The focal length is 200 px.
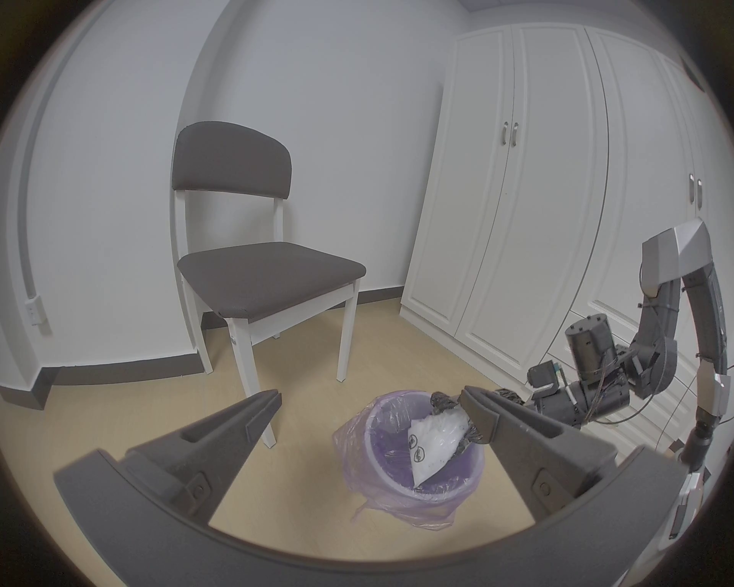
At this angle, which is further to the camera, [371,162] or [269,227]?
[371,162]

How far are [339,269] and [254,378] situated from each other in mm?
291

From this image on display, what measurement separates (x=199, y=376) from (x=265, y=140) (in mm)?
821

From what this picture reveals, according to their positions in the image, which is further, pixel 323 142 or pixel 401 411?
pixel 323 142

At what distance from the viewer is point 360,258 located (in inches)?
45.22

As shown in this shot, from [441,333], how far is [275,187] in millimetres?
994

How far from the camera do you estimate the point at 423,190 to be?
1.188 m

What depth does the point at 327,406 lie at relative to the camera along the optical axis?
58.2cm

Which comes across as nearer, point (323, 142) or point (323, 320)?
point (323, 142)

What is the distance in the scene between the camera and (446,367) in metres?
0.848

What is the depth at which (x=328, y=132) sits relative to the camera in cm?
73.0

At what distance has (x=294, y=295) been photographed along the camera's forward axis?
321mm

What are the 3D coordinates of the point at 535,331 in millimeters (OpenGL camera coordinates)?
(659, -140, -620)

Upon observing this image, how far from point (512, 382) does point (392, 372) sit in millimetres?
542

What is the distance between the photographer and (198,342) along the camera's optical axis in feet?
1.675

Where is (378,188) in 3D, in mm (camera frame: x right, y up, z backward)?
(70, 586, -1010)

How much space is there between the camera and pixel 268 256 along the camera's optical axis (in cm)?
46.1

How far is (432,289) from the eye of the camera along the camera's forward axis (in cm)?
100.7

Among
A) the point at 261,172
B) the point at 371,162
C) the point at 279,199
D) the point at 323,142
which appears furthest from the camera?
the point at 371,162

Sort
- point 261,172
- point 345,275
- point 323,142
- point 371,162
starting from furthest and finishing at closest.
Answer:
point 371,162
point 323,142
point 261,172
point 345,275

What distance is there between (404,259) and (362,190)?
22.79 inches

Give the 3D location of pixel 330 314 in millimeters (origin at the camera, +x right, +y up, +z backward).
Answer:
(-205, -109, -1122)

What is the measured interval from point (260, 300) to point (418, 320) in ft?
3.215
